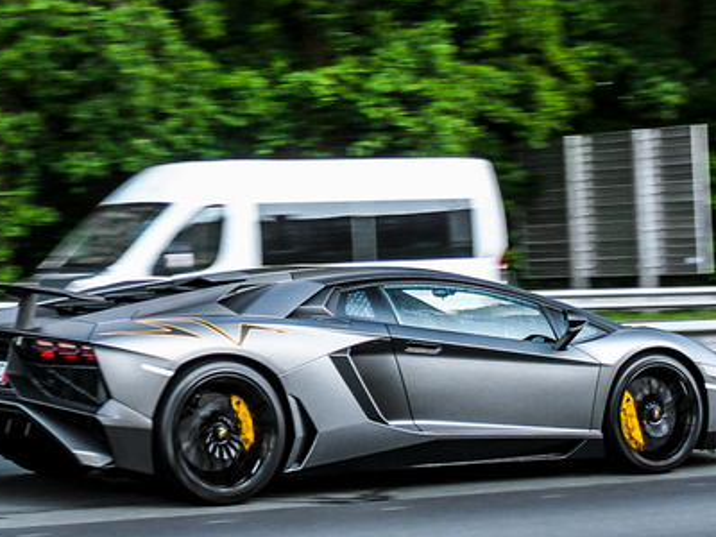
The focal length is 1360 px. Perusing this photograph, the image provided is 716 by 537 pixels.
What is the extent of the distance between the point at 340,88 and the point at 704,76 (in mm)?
7813

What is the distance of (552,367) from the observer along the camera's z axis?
7.27 m

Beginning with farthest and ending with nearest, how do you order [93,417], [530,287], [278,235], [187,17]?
[530,287]
[187,17]
[278,235]
[93,417]

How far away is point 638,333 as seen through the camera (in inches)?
302

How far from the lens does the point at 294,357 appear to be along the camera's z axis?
6.61 m

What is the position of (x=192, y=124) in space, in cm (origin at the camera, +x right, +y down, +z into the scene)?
(-211, -184, 1732)

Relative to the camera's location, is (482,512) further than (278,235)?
No

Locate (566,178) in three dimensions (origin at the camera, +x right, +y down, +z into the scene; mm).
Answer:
(3306, -1433, 21586)

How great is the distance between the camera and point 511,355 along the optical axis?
7.18 metres

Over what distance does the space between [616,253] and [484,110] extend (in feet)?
11.5

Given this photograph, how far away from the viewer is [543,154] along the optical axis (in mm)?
21894

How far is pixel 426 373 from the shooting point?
6.91 meters

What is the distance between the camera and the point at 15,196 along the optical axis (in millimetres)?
17198

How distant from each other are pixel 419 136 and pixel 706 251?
4.91m

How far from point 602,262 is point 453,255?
6127mm

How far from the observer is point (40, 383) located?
250 inches

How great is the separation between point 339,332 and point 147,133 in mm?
10724

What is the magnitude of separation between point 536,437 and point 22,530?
2.73m

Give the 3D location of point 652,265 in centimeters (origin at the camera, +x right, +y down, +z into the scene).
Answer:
(444, -4, 2054)

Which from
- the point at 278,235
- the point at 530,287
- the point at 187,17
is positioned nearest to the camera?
the point at 278,235

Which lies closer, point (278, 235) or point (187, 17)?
point (278, 235)

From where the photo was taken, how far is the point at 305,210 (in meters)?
14.8
